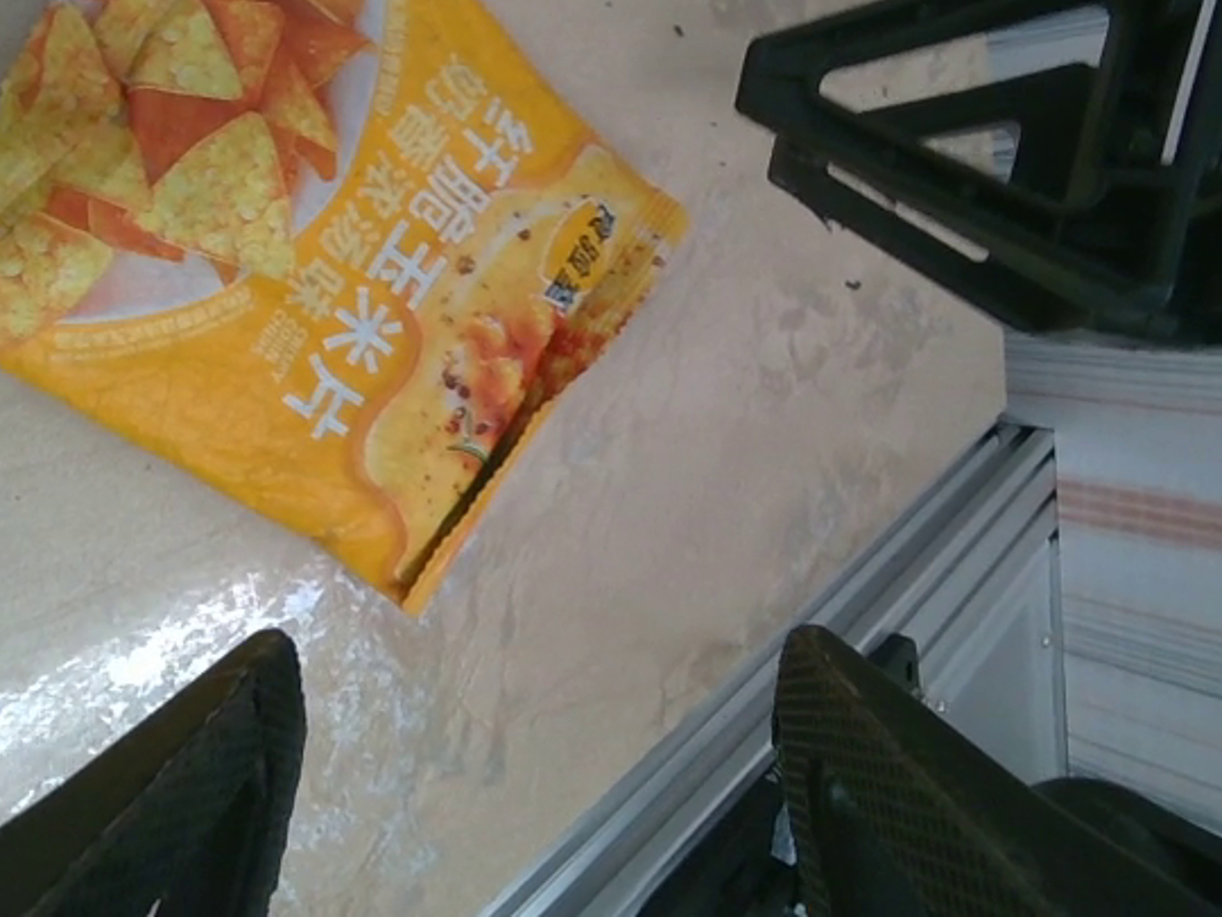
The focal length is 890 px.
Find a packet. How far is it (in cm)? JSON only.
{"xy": [290, 216], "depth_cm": 18.4}
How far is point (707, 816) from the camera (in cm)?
34.0
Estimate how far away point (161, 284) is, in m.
0.169
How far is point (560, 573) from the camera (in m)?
0.272
